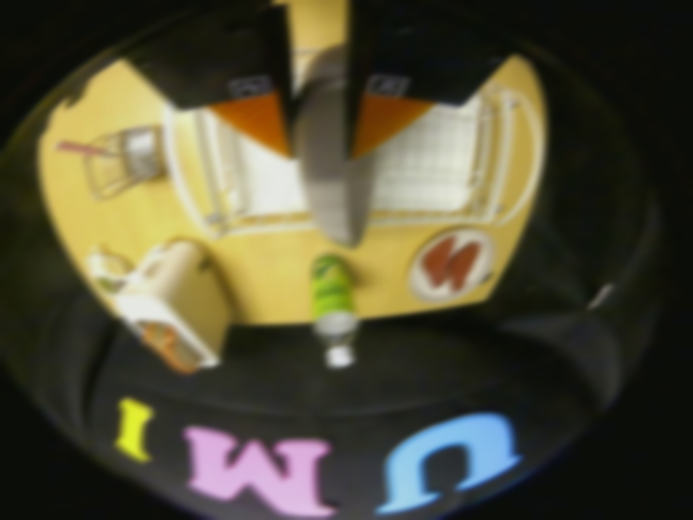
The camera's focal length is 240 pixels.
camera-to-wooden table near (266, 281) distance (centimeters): 43.2
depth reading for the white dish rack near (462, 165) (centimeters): 31.1
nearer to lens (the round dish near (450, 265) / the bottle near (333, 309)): bottle
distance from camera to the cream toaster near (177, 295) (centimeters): 26.5
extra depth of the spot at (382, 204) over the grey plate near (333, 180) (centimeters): 22.1
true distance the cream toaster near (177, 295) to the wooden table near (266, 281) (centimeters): 18.6
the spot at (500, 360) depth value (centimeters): 45.4
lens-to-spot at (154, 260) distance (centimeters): 28.5
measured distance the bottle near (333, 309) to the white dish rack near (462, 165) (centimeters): 31.3
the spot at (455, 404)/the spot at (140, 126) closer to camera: spot at (140, 126)
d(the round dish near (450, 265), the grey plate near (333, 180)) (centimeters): 39.0
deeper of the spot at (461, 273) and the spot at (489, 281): spot at (489, 281)
